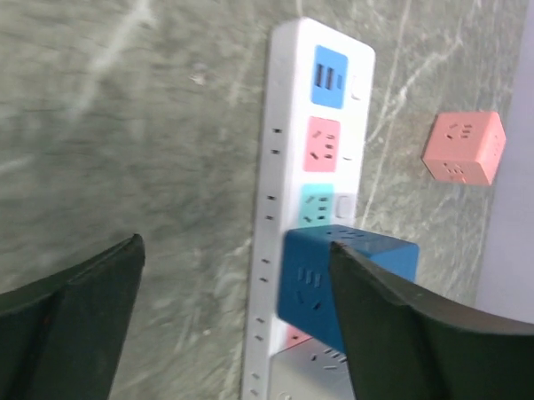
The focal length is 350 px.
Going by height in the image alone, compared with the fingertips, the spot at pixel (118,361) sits lower.
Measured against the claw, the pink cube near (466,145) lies right.
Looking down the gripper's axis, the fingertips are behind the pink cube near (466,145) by 19.6 cm.
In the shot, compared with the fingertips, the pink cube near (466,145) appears higher.
